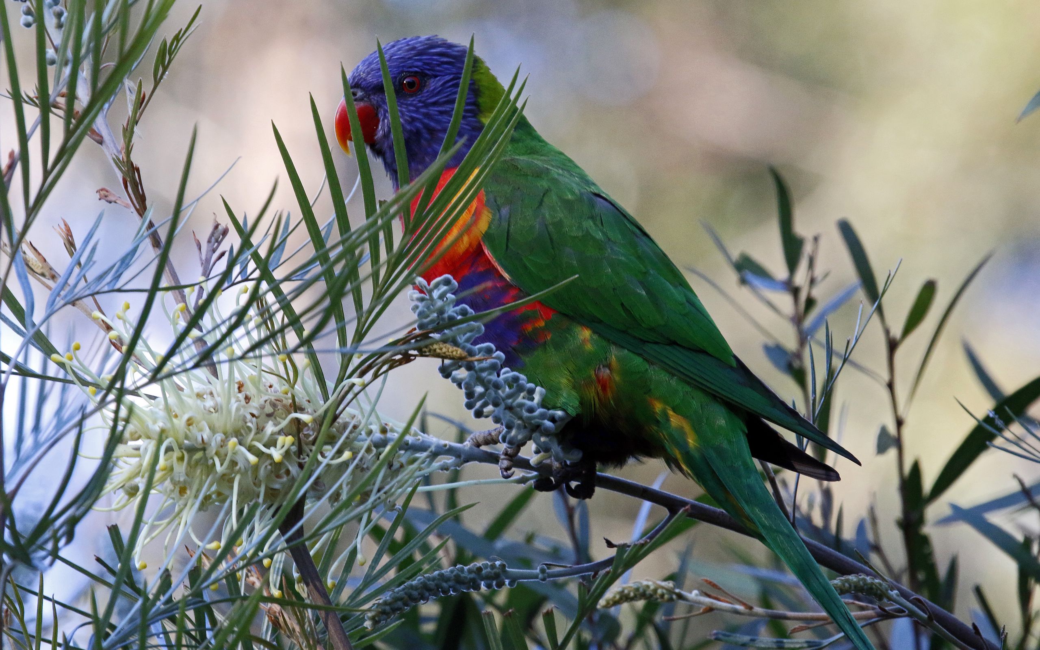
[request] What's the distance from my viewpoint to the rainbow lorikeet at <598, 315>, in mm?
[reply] 368 mm
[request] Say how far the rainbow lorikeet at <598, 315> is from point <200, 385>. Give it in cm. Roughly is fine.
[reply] 16 cm
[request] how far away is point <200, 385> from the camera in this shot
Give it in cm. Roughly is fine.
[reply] 24 cm
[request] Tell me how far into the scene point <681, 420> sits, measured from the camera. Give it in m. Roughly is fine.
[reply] 0.36 m
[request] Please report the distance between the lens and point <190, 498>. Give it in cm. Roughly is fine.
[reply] 22 cm
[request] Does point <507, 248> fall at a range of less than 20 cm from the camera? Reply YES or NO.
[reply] NO
